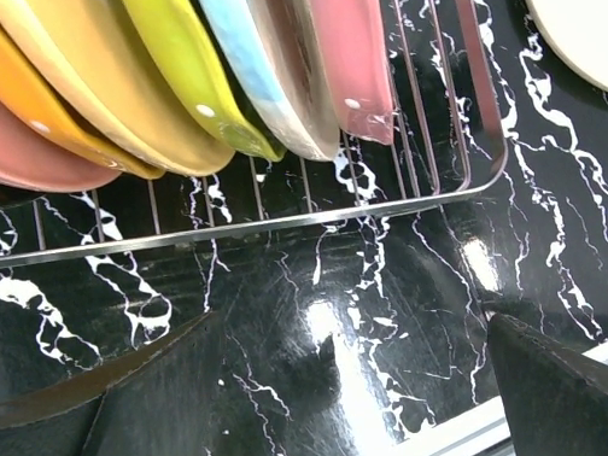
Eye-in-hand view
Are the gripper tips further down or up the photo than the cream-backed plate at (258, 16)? Down.
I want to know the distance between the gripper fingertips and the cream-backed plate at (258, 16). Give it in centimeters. 10.8 cm.
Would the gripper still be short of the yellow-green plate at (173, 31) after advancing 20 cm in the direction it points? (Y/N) N.
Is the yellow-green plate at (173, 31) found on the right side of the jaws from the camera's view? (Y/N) N.
